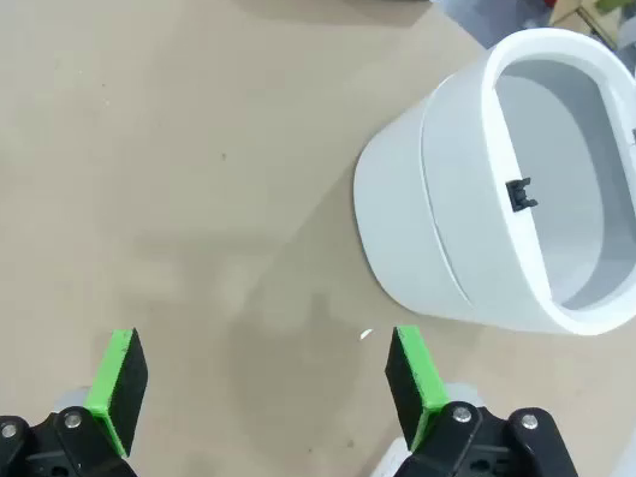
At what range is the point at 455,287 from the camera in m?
0.197

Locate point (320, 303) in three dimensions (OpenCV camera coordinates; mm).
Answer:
(2, 39, 258)

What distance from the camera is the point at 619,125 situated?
18.4 cm

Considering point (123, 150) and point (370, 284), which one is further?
point (370, 284)

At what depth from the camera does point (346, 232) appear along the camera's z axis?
0.266 meters

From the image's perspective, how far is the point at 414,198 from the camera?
20.0 cm

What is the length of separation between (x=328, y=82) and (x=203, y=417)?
22.2cm

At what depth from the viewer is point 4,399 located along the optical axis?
0.654 ft

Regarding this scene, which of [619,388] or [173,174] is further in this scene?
[619,388]

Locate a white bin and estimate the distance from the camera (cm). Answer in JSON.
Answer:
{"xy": [423, 212], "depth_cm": 19.3}

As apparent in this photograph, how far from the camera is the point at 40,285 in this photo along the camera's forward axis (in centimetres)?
21.3

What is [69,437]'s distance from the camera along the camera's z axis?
0.262 feet

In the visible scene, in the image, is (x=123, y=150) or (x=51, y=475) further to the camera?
(x=123, y=150)

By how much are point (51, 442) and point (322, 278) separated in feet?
0.625

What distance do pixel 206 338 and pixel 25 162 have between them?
0.495 feet

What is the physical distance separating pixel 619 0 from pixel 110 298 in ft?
5.663

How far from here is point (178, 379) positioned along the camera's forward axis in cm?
23.1

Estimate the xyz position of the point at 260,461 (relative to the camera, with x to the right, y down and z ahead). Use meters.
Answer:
(-0.034, 0.136, 0.240)
